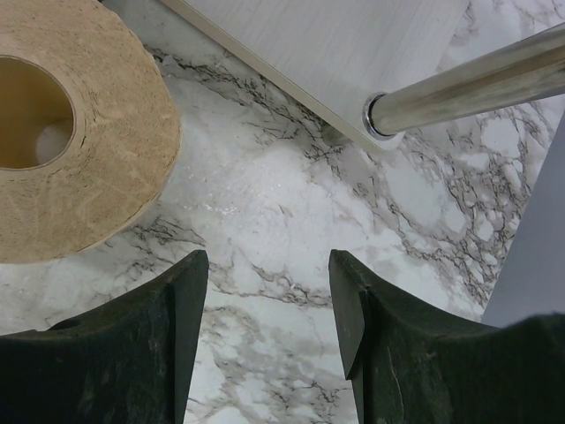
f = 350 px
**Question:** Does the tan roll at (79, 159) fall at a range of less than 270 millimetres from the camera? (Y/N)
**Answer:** Y

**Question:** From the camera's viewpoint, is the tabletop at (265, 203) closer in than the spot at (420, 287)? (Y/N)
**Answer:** Y

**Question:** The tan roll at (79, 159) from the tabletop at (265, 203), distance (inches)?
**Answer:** 6.0 inches

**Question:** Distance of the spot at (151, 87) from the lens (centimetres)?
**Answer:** 13.8 centimetres

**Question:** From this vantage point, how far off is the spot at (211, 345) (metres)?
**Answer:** 0.260 metres

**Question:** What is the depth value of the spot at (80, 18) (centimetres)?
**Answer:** 12.8 centimetres

